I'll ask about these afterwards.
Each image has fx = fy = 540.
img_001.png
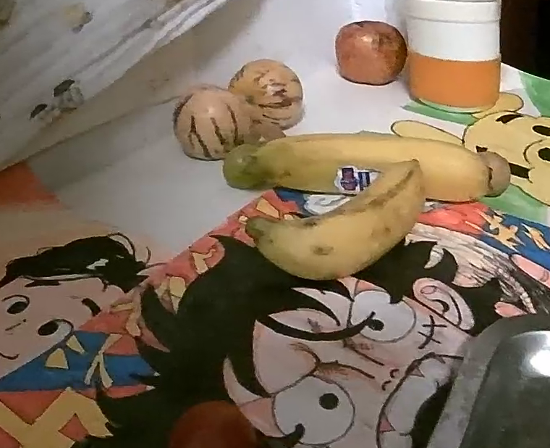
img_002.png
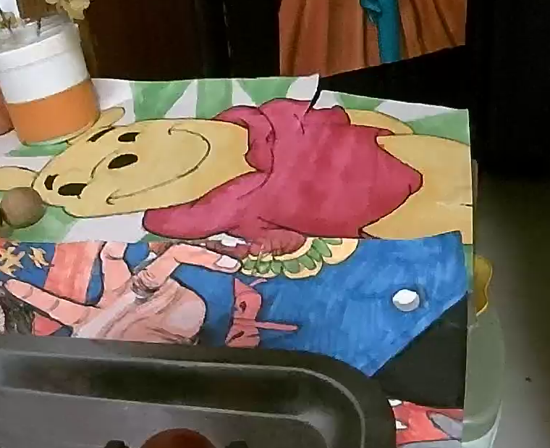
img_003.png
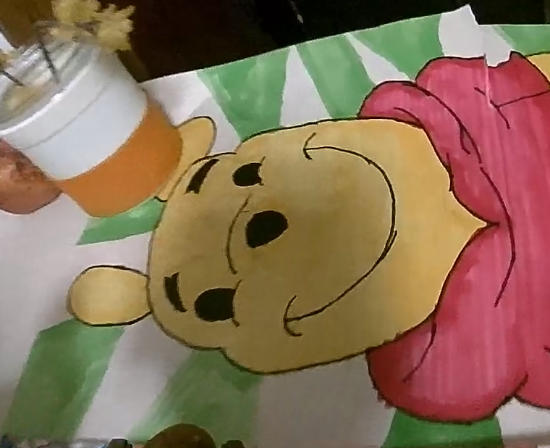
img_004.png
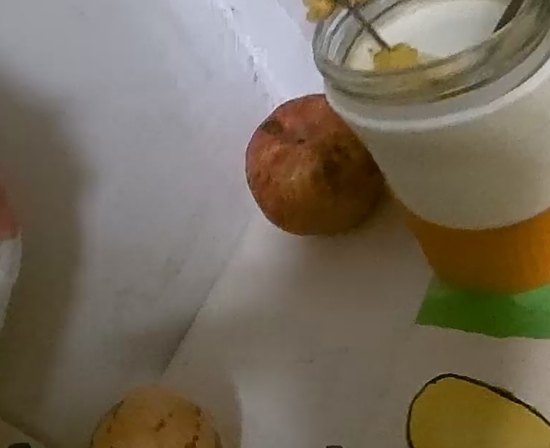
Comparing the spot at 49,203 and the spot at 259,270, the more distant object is the spot at 259,270.
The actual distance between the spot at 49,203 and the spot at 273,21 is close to 14.9 cm.
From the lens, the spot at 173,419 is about 18.2 cm away.
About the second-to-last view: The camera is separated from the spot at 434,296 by 21.4 cm.
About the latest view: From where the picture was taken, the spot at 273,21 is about 27.2 cm away.
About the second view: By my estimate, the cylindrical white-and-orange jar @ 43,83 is 41.5 cm from the camera.
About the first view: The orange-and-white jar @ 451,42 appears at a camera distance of 39.9 cm.
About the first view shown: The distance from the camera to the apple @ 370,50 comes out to 46.7 cm.
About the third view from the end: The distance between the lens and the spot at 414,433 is 17.2 cm.
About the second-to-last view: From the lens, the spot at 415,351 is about 20.2 cm away.
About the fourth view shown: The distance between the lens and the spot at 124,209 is 23.5 cm.
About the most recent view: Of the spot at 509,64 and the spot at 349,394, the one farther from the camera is the spot at 349,394.
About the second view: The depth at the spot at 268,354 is 19.4 cm.
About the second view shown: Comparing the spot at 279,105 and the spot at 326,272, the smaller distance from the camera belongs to the spot at 326,272.
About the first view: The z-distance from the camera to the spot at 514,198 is 30.9 cm.
